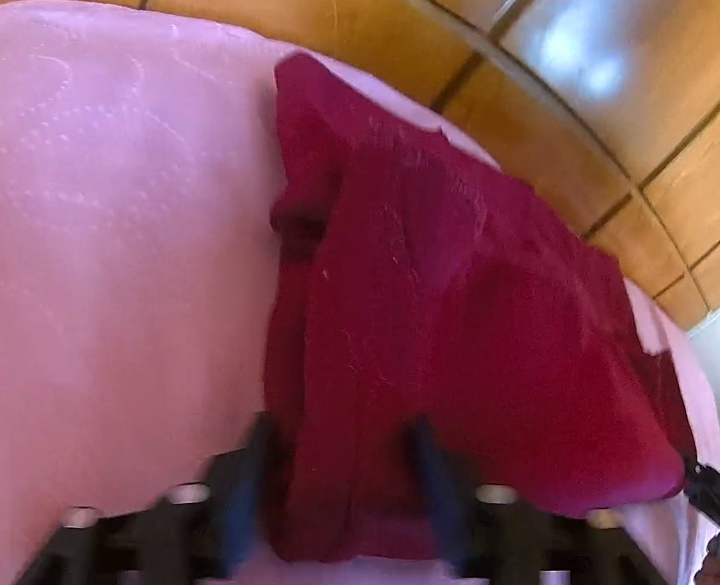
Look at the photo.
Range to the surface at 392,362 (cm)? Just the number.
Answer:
13.1
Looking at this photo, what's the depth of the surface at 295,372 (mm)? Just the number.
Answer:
134
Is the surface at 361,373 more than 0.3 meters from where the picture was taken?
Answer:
No
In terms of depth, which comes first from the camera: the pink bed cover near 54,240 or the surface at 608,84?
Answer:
pink bed cover near 54,240
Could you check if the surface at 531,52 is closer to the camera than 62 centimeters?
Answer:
Yes
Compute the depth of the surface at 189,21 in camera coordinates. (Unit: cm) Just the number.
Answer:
29.7
